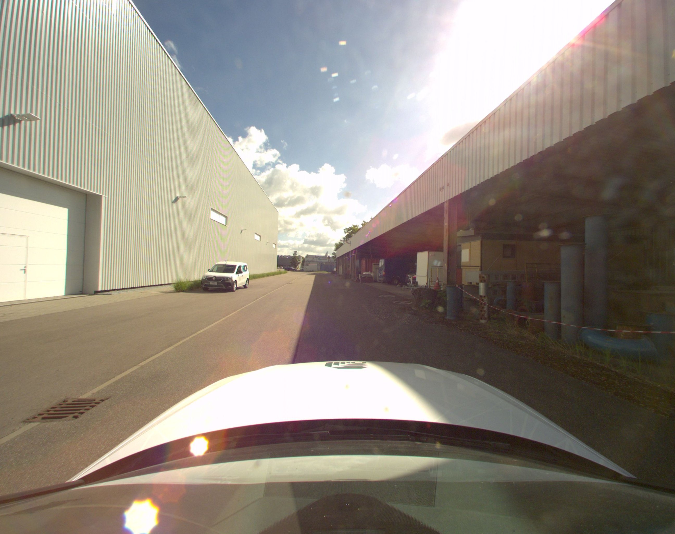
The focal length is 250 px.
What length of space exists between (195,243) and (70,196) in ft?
31.5

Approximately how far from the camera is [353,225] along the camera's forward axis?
72024 millimetres

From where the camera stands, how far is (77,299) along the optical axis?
9.75 metres

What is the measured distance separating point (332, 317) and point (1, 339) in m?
6.93

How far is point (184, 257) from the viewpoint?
60.6 ft

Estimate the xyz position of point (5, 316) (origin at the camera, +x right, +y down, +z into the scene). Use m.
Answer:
(-8.93, 1.33, 6.70)

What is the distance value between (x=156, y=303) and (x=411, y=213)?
11709mm

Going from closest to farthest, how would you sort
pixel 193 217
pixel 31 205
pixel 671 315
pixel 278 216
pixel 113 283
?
pixel 671 315, pixel 31 205, pixel 113 283, pixel 193 217, pixel 278 216

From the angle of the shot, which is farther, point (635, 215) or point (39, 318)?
point (635, 215)

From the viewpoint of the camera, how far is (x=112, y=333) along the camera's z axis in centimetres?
579

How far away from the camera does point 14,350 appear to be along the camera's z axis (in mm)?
4500

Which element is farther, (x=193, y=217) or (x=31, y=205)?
(x=193, y=217)

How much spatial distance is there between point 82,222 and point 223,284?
21.1 feet

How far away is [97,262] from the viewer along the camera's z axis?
11.3m

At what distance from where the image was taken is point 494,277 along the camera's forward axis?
7.92 meters

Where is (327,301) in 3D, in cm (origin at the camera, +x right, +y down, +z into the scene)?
(-64, 160, 1130)

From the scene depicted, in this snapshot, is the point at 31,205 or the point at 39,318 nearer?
the point at 39,318

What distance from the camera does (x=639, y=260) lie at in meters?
10.8

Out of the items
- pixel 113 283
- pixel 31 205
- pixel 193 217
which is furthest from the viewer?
pixel 193 217

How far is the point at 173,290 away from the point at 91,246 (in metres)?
4.07

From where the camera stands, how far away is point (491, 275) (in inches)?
305

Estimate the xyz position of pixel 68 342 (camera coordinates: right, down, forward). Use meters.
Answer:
(-5.35, 1.49, 4.94)

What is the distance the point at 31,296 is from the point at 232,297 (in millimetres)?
6800
